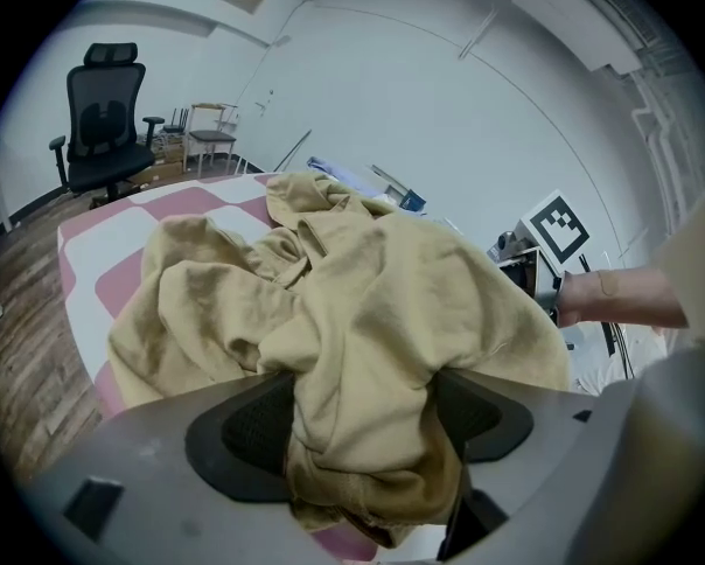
Q1. If I'm looking through this camera, how far away is the surface at (236,143) (millimetres)? No need to be exact. Write numbers in words.
A1. One thousand six hundred fifty-four millimetres.

Q2. If I'm looking through this camera, how far away is the surface at (437,174) (millimetres)? No need to be exact. Write numbers in words.
A2. One thousand two hundred forty-five millimetres.

Q3. If I'm looking through this camera, how far away is the surface at (298,356) (millimetres)? No need to be exact. Write numbers in words.
A3. Eighty-eight millimetres.

Q4. If I'm looking through this camera, how far away is the surface at (224,185) (millimetres)? No need to be exact. Write numbers in words.
A4. Two hundred twelve millimetres.

